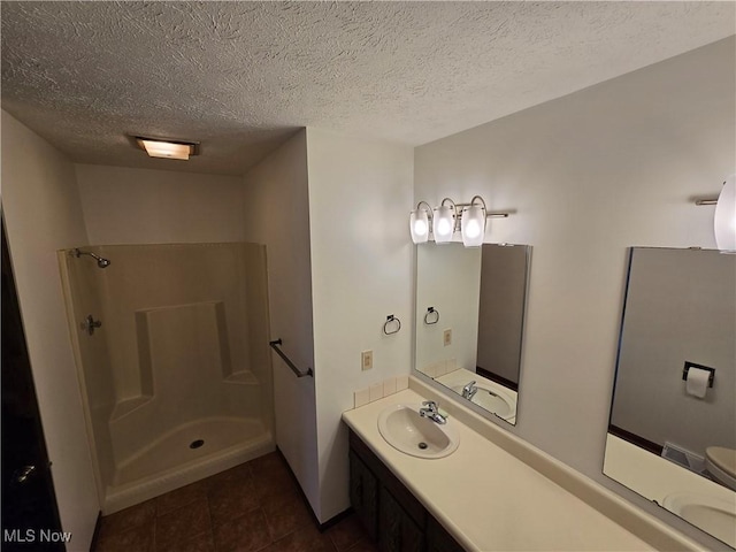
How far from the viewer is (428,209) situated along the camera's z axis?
5.92 ft

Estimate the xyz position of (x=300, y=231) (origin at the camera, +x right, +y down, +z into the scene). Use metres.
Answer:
(-0.37, -0.24, 1.72)

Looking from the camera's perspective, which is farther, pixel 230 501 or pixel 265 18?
pixel 230 501

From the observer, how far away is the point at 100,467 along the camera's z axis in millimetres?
2047

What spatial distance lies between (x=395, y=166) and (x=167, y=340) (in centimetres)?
245

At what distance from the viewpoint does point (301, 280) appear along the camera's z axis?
1.76 m

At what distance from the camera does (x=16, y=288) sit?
3.91 ft

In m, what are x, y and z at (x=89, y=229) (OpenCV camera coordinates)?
(-2.08, -0.35, 2.31)

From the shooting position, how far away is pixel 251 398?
2889mm

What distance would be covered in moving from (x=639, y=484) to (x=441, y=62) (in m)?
1.57

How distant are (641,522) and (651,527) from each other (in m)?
0.03

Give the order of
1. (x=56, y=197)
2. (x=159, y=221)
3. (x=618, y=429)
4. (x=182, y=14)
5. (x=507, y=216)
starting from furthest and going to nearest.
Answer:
(x=159, y=221)
(x=56, y=197)
(x=507, y=216)
(x=618, y=429)
(x=182, y=14)

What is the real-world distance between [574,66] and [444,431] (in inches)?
64.6

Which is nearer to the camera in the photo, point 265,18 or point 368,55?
point 265,18

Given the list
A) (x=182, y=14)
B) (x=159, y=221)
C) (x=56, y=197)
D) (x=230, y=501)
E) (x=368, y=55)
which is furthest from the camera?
(x=159, y=221)

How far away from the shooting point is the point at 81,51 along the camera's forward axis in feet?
2.81

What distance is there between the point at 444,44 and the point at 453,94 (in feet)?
1.17

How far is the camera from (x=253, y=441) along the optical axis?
8.47ft

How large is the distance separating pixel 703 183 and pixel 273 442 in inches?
117

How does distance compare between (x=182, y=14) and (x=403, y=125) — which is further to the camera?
(x=403, y=125)

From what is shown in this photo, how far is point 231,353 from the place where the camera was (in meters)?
3.01

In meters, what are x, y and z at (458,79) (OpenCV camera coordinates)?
(0.31, -0.68, 1.08)

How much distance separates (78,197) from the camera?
221 cm
